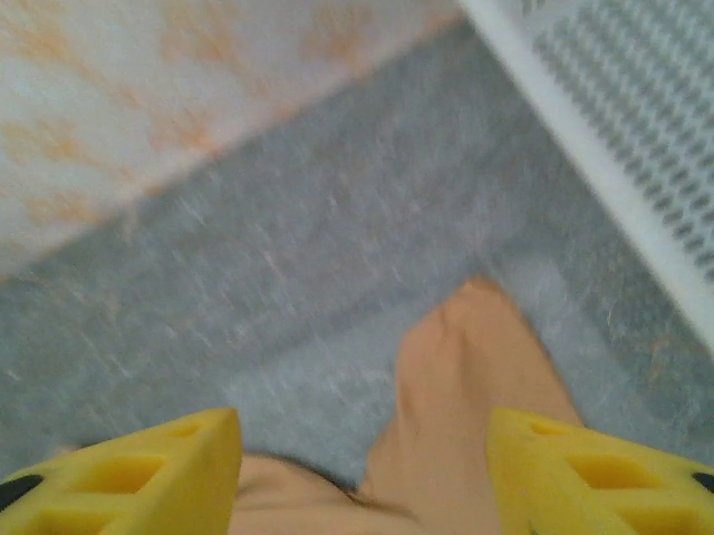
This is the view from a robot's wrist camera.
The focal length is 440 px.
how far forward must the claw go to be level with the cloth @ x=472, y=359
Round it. 16 centimetres
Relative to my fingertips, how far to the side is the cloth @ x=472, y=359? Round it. 7 centimetres to the right
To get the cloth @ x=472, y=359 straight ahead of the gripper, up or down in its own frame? down
